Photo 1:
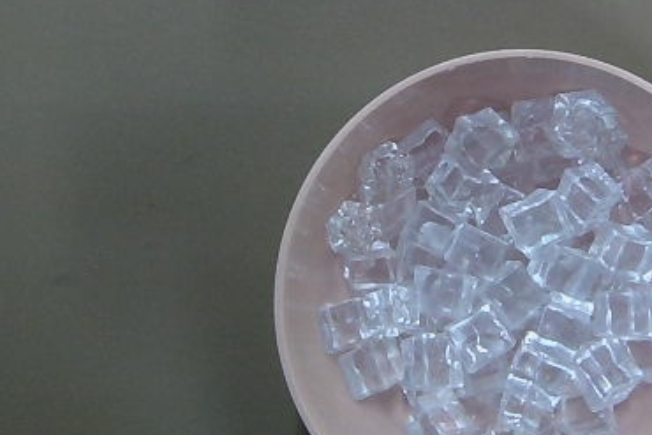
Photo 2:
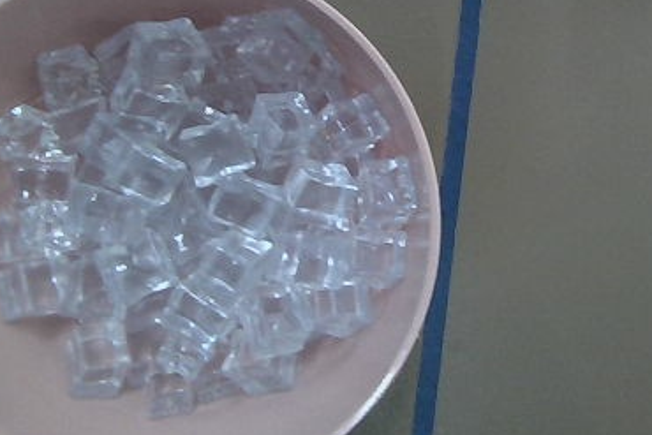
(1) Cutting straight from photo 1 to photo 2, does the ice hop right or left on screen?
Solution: left
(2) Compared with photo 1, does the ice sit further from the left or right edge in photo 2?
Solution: right
